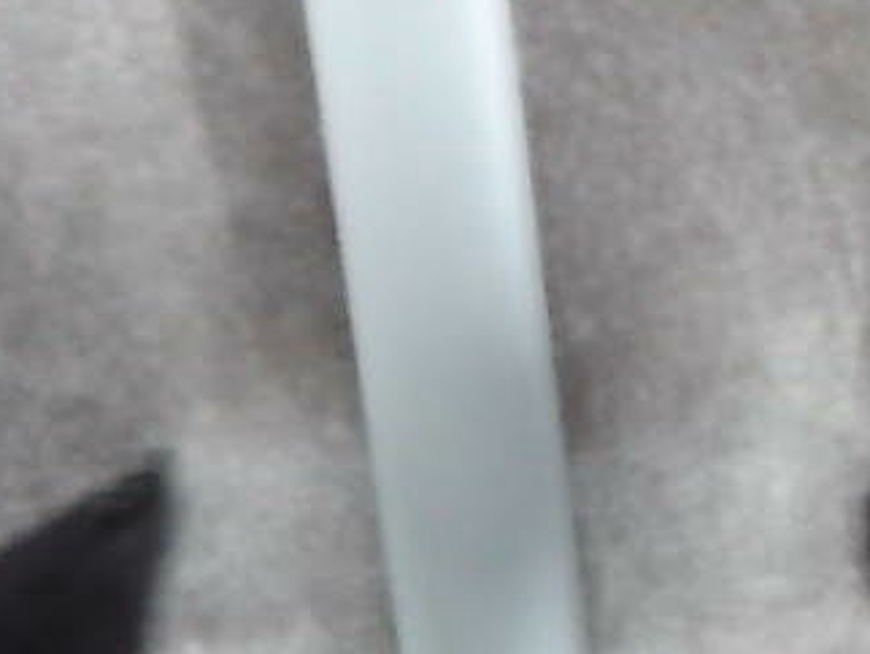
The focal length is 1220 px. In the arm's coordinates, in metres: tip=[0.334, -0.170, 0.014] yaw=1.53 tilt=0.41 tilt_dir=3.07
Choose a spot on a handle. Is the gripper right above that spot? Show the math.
Handle: pixel (444, 412)
Where the gripper would land: (525, 498)
Gap right in the picture ≈ -0.007 m
Gap up in the picture ≈ 0.011 m
Picture right, in the arm's axes = (cos(yaw), sin(yaw)) = (cos(1.53), sin(1.53)) = (0.041, 0.999)
Picture up, in the arm's axes = (-sin(yaw), cos(yaw)) = (-0.999, 0.041)
Move = gap right * picture right + gap up * picture up = -0.007 * (0.041, 0.999) + 0.011 * (-0.999, 0.041) = (-0.011, -0.007) m
Target = tip + move = (0.334, -0.170) + (-0.011, -0.007) = (0.323, -0.177) m
Length of the move = sqrt((-0.011)^2 + (-0.007)^2) = 0.013 m
Lined up (within 0.02 m)? 0.013 < 0.02, so yes
